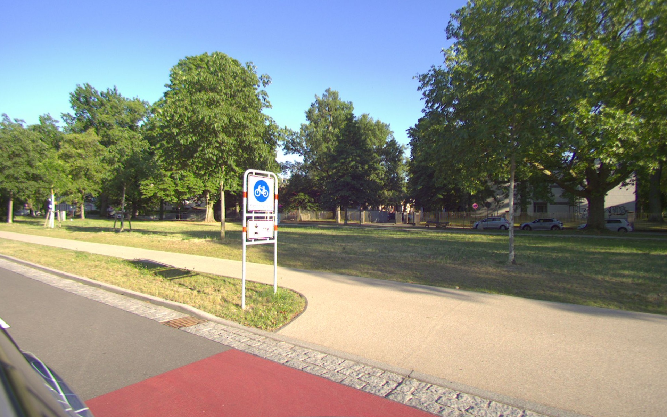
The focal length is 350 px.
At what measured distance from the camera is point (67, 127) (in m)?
64.1

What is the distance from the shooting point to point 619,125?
49.7 ft

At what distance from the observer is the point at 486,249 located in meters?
14.7

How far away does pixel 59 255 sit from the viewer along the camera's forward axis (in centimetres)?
1310

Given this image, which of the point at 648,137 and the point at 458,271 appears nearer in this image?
the point at 458,271

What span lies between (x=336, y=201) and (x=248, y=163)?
20.7 metres

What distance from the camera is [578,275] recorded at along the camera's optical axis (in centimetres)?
799

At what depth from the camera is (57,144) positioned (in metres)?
59.6

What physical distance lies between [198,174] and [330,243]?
24.7 ft

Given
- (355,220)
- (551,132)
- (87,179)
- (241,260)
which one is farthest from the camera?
(355,220)

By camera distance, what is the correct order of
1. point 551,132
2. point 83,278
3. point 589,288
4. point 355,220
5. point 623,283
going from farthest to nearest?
point 355,220
point 83,278
point 551,132
point 623,283
point 589,288

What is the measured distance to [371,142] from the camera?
177ft

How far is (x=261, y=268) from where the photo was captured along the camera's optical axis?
10.1m

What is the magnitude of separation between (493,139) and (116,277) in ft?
33.7

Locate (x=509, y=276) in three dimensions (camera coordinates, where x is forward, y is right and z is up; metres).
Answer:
(7.71, 4.03, -1.49)

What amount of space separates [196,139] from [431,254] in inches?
376

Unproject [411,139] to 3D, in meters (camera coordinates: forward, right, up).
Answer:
(30.43, 7.30, 5.78)

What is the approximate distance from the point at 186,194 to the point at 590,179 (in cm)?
3529

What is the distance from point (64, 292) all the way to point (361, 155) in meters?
31.2

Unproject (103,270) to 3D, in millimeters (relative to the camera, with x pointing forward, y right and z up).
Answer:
(9991, -6486, -1762)

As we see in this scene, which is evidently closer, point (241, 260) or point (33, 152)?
point (241, 260)

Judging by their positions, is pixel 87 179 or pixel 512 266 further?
pixel 87 179

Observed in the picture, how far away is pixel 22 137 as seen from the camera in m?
30.8
